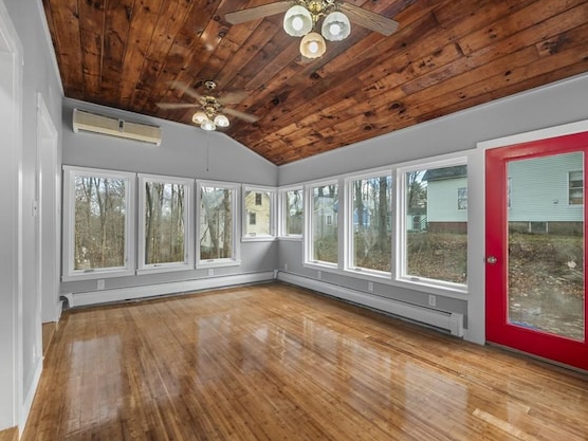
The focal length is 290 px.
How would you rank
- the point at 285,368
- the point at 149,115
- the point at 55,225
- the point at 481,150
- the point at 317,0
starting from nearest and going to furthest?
the point at 317,0 → the point at 285,368 → the point at 481,150 → the point at 55,225 → the point at 149,115

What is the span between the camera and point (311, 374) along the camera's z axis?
2.47m

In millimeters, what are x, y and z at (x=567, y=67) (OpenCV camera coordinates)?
(2275, -1274, 2356)

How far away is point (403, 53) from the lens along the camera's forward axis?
2677mm

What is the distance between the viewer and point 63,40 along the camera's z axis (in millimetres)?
2935

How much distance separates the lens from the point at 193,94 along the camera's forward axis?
156 inches

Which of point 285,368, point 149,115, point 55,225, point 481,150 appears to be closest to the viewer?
point 285,368

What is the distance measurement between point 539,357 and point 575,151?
192cm

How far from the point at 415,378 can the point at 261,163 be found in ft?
15.9

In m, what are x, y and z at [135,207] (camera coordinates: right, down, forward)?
(-2.55, -0.20, 4.82)

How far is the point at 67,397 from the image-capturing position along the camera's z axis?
2.20 meters

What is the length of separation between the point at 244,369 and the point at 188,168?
382cm

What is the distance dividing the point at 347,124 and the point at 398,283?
232cm

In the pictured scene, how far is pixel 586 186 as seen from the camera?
2.43 m

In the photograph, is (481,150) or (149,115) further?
(149,115)

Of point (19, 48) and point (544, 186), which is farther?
point (544, 186)

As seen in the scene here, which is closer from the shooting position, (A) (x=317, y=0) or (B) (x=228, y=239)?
(A) (x=317, y=0)

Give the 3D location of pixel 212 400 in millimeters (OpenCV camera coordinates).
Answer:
(-589, 1299, 2130)

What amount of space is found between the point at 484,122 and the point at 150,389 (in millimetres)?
3989

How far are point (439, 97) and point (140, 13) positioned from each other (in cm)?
295

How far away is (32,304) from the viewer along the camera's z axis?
2.21 m

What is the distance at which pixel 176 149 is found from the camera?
5181mm

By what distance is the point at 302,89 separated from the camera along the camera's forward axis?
142 inches
